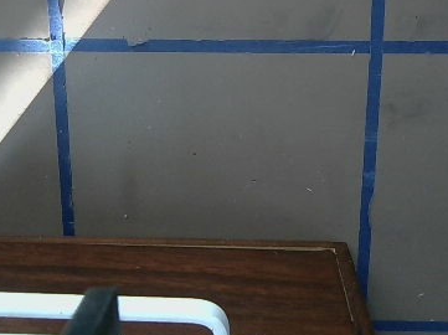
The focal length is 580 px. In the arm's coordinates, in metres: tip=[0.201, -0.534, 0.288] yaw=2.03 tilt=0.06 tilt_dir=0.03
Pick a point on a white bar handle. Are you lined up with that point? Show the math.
White bar handle: pixel (31, 305)
Going straight down, the gripper lands at: (276, 102)
Offset right in the image ≈ -0.134 m
Offset up in the image ≈ -0.080 m
Image right, in the arm's axes = (cos(yaw), sin(yaw)) = (cos(2.03), sin(2.03)) = (-0.443, 0.896)
Image up, in the arm's axes = (-sin(yaw), cos(yaw)) = (-0.896, -0.443)
Move = offset right * image right + offset up * image up = -0.134 * (-0.443, 0.896) + (-0.080) * (-0.896, -0.443) = (0.131, -0.085) m
Goal = tip + move = (0.201, -0.534) + (0.131, -0.085) = (0.332, -0.619) m
Distance to move = sqrt(0.131^2 + (-0.085)^2) = 0.156 m
Lined up (within 0.02 m)? 0.156 >= 0.02, so no
